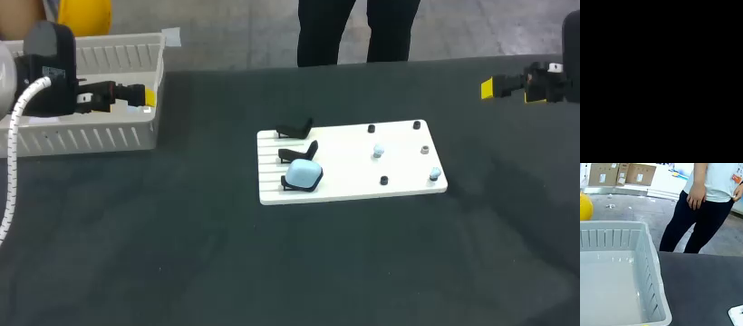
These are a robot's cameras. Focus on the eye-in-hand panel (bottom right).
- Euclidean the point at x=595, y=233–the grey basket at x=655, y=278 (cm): 18.3
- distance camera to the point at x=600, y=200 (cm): 225.2
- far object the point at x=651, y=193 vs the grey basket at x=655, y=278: point at x=651, y=193
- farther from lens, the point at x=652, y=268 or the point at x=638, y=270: point at x=638, y=270
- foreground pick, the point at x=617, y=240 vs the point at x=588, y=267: point at x=588, y=267
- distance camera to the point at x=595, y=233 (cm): 30.8
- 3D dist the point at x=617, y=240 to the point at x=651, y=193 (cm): 266.7
